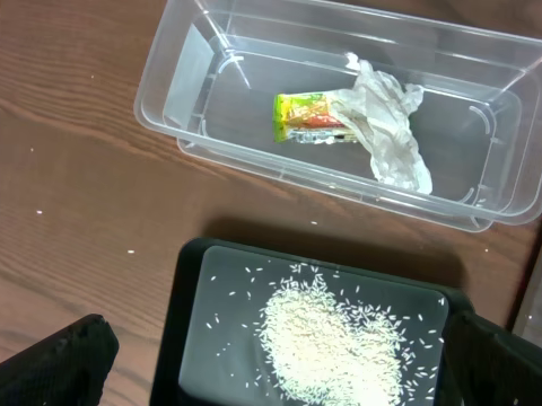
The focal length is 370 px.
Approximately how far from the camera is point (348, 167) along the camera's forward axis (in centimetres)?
37.0

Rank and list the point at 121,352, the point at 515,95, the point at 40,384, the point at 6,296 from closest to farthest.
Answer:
the point at 40,384
the point at 515,95
the point at 121,352
the point at 6,296

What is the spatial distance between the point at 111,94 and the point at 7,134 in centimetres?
15.2

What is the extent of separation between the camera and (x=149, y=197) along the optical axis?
416 millimetres

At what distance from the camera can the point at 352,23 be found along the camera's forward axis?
0.309 metres

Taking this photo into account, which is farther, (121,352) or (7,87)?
(7,87)

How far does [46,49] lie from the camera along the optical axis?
468 millimetres

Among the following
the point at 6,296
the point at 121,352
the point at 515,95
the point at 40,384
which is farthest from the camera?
the point at 6,296

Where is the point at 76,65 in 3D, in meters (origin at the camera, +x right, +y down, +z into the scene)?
(-0.243, -0.171, 0.457)

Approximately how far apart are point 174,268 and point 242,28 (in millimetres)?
269

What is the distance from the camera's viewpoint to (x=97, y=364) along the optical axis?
0.089 meters

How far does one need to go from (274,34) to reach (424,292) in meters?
0.301

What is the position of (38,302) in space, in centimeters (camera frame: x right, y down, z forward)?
(-27.3, 11.8, 43.1)

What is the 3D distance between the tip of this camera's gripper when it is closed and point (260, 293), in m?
0.286

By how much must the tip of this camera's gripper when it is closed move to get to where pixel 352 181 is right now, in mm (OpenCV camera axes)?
(76, -54, 244)

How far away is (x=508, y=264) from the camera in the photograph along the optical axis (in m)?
0.336

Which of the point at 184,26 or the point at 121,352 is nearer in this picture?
the point at 184,26

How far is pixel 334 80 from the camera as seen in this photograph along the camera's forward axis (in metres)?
0.384

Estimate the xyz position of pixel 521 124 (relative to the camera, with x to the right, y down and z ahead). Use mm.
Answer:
(222, -70, 321)

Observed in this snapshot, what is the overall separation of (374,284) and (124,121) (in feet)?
1.096

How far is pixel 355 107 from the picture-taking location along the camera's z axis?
0.320 m

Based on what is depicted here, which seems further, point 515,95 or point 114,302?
point 114,302

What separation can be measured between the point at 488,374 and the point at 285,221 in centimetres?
30.7

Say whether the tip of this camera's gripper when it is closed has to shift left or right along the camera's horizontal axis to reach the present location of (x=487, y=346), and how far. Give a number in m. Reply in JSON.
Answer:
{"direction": "right", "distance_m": 0.046}

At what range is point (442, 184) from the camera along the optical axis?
354mm

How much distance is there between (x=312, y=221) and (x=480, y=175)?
0.168 m

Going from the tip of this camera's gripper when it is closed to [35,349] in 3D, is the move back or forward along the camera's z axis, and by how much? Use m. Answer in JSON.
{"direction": "back", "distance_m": 0.024}
